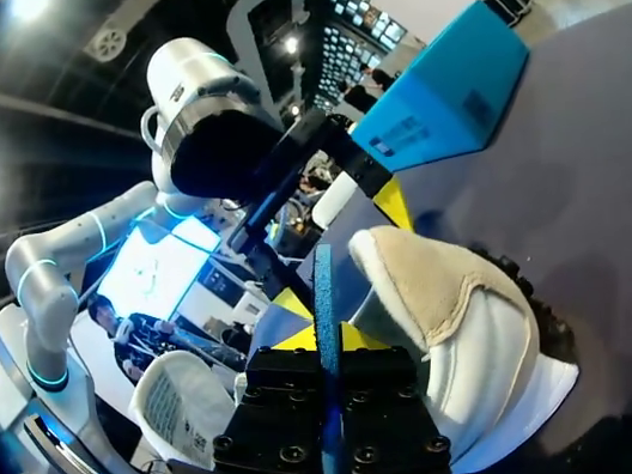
far object the surface at (383, 199) vs the surface at (284, 70) ... the surface at (284, 70)
the surface at (216, 296) depth (from camera) ... 436.1 centimetres
the surface at (524, 180) or the surface at (159, 397) farther away ... the surface at (524, 180)
the surface at (524, 180)–the surface at (509, 205) distance ... 3.1 centimetres
